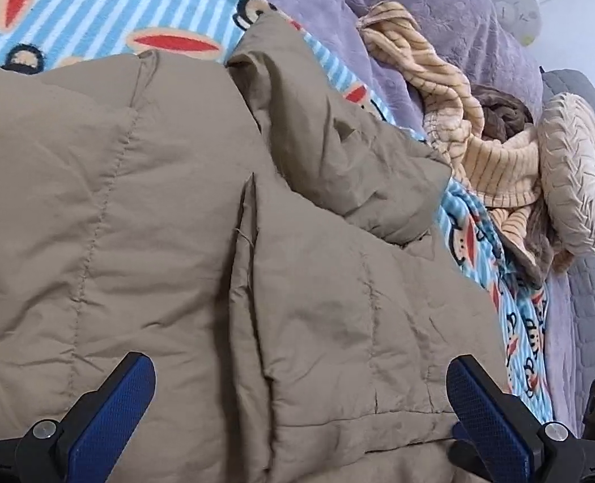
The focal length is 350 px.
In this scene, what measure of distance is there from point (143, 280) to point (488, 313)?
14.90 inches

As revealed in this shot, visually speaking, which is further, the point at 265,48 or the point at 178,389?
the point at 265,48

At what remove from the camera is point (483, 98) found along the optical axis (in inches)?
23.47

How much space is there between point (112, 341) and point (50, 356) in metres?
0.026

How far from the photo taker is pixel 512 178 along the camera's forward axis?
54.7cm

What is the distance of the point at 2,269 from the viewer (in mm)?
86

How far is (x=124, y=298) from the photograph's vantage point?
121 millimetres

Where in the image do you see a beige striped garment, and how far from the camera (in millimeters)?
[453, 106], 504 millimeters

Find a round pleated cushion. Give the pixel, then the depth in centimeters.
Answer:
[577, 168], 49.3 centimeters

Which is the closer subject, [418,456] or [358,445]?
[358,445]

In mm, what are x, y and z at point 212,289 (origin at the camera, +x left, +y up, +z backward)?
(37, -21, -149)

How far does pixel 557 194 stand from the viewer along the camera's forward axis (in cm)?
53.6

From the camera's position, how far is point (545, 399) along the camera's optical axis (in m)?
0.514

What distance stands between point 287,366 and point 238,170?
0.098m

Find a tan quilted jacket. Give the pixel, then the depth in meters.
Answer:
[135,230], 0.127 meters

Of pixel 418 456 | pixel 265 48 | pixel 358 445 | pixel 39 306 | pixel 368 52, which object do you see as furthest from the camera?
pixel 368 52

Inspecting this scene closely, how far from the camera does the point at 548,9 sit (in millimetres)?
1344

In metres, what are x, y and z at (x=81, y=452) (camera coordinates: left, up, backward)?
(0.050, -0.048, -0.058)

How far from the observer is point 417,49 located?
49.6 centimetres

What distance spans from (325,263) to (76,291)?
0.396ft
